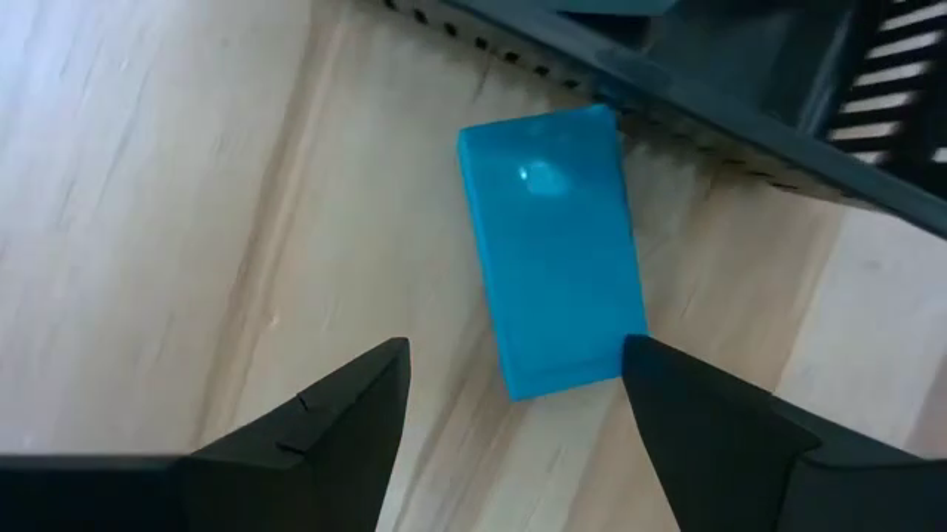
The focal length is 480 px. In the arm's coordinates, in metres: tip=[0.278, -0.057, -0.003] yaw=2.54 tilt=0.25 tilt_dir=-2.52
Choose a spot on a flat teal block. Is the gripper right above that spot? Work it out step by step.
Flat teal block: at (552, 272)
Going straight down, the gripper lands at: (522, 353)
Gap right in the picture ≈ 0.005 m
Gap up in the picture ≈ 0.019 m
Picture right, in the arm's axes = (cos(yaw), sin(yaw)) = (cos(2.54), sin(2.54)) = (-0.824, 0.566)
Picture up, in the arm's axes = (-sin(yaw), cos(yaw)) = (-0.566, -0.824)
Move = gap right · picture right + gap up · picture up = 0.005 · (-0.824, 0.566) + 0.019 · (-0.566, -0.824) = (-0.015, -0.013) m
Goal = tip + move = (0.278, -0.057) + (-0.015, -0.013) = (0.263, -0.070) m
Distance to move = √((-0.015)² + (-0.013)²) = 0.01985 m
Lined up (within 0.02 m)? 0.01985 < 0.02, so yes
